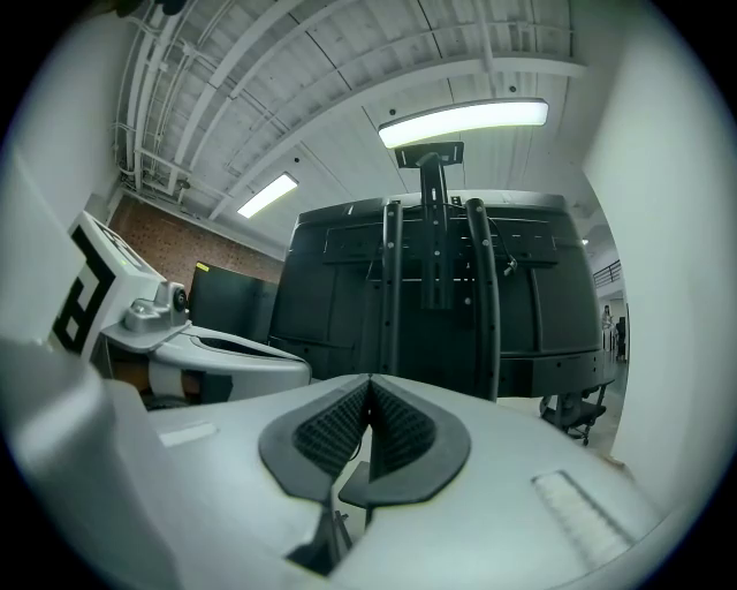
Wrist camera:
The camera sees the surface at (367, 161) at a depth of 5.2 feet.
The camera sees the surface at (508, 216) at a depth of 1.5 feet.
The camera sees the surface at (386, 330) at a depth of 1.2 feet.
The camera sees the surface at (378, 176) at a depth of 5.9 feet.
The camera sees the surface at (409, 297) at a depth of 1.5 feet.
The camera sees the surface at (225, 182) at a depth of 5.7 feet.
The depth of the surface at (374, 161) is 5.2 feet.
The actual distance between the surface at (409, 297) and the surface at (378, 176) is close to 6.2 feet.
